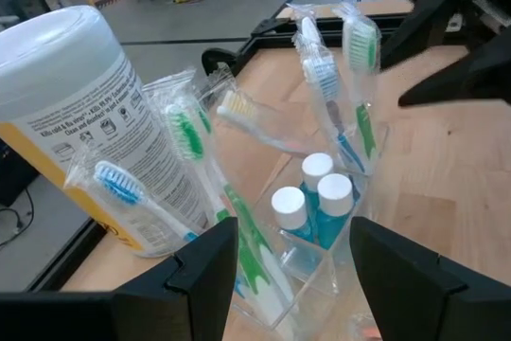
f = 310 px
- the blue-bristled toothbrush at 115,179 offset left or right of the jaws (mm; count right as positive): -89
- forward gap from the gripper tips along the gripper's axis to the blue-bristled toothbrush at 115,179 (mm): 53
